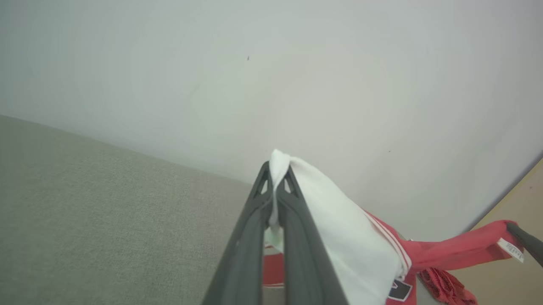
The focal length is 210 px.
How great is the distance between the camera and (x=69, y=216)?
22.9 cm

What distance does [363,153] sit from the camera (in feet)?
2.36

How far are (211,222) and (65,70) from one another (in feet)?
1.57

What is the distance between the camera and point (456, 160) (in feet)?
2.67

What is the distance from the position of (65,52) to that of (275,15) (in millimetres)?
467

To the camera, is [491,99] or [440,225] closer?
[491,99]

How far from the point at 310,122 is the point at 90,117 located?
575 millimetres

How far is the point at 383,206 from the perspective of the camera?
0.87 m

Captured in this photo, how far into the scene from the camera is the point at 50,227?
20.9 cm

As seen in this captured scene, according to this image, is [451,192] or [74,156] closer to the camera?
[74,156]

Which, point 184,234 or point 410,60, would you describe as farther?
point 410,60

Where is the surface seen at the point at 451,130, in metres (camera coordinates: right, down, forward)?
(0.662, -0.116, 0.735)

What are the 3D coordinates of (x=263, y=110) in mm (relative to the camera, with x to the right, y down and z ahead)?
(-25, -145, 572)

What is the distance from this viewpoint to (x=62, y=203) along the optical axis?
9.42 inches

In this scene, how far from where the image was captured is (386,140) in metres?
0.71

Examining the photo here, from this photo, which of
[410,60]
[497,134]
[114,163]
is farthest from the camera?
[497,134]

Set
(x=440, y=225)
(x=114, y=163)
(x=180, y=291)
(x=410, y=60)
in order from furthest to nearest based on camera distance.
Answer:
(x=440, y=225), (x=410, y=60), (x=114, y=163), (x=180, y=291)

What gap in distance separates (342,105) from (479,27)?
18.35 inches

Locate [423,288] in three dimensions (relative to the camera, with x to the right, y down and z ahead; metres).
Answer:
(0.345, 0.290, 0.450)

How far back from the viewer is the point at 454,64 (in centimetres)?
61.0

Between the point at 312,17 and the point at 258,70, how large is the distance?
17.8 cm

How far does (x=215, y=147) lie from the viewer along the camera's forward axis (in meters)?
0.59

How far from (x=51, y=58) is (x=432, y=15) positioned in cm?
94.0
